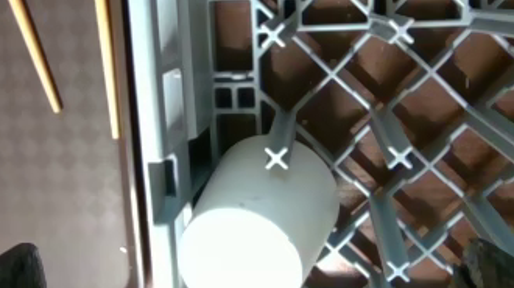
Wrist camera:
Which object has less sideways clearance from the picture's right border, the cup at x=254, y=229 or the rack lattice at x=450, y=56? -> The rack lattice
Suppose the rack lattice at x=450, y=56 gets bumped leftward in the photo. Does that move it toward the centre? -> Yes
